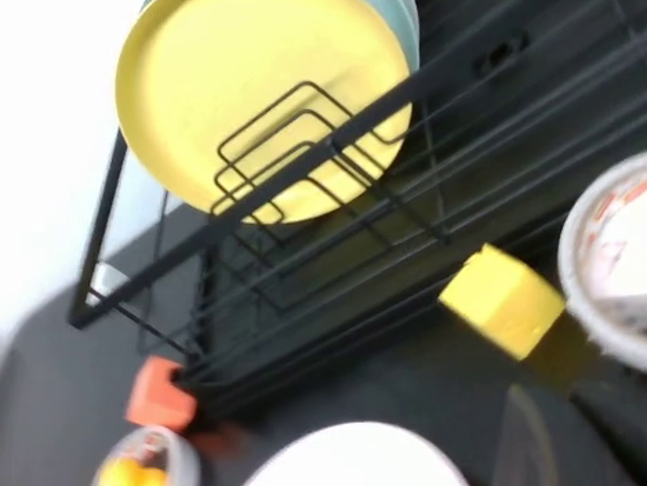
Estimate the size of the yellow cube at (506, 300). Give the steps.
Physical size ≈ 5.1 cm
Edge pixels: (464, 268), (545, 331)
Size in the image = √((545 − 464)² + (331 − 268)²) = 103 px
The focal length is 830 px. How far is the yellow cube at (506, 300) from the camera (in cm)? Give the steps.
Distance from the camera = focal length × physical size ÷ size in the image = 830 × 5.1 ÷ 103 = 41.1 cm
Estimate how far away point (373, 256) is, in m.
0.528
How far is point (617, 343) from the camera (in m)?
0.359
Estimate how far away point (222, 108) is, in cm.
57.2
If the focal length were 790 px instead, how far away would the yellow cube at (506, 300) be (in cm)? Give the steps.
Distance from the camera = focal length × physical size ÷ size in the image = 790 × 5.1 ÷ 103 = 39.1 cm
